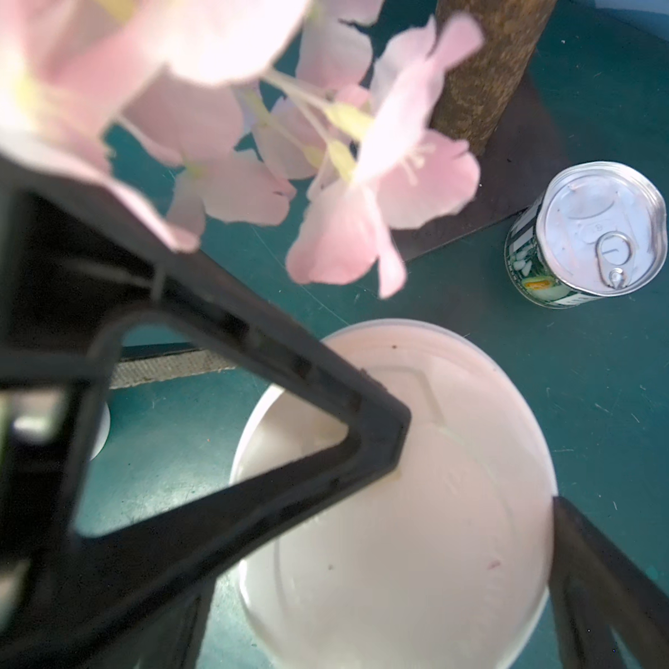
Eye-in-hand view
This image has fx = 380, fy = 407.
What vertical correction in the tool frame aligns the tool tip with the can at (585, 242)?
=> up: 29 mm
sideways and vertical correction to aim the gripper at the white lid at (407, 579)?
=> right: 9 mm, down: 7 mm
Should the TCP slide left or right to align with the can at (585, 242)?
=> right
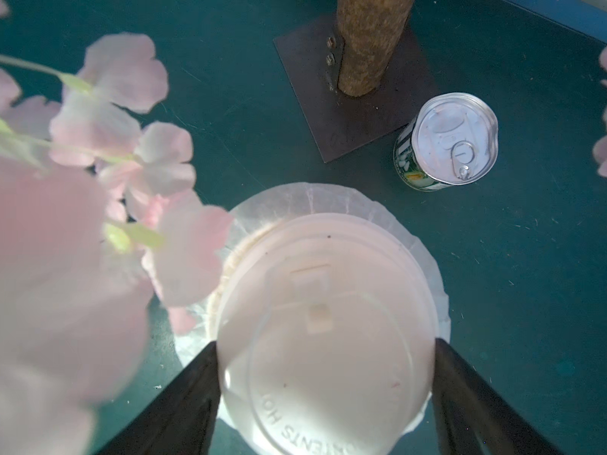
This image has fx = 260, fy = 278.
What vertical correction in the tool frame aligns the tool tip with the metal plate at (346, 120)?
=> up: 53 mm
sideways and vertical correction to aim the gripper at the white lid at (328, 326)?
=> right: 3 mm, up: 20 mm
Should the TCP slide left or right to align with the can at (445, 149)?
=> right
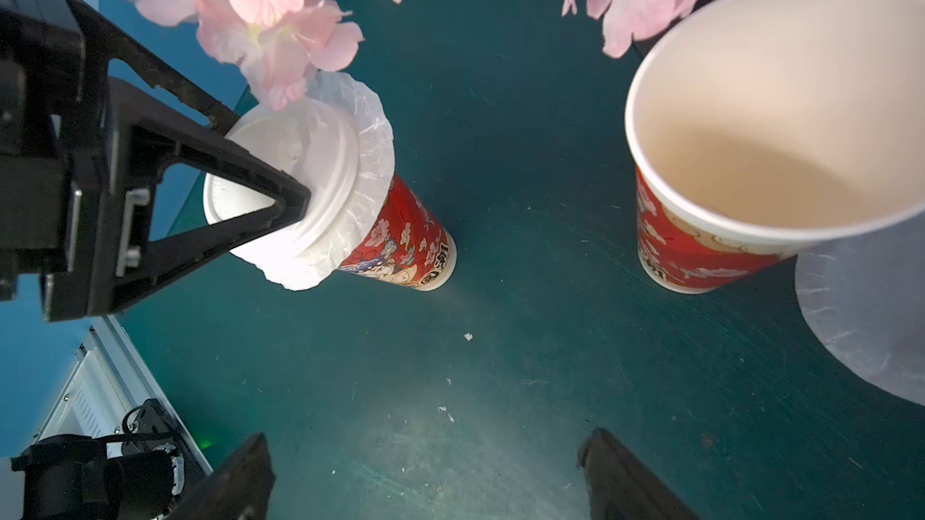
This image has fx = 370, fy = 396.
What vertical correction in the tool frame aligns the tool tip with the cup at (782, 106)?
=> up: 74 mm
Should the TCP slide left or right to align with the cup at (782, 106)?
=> right
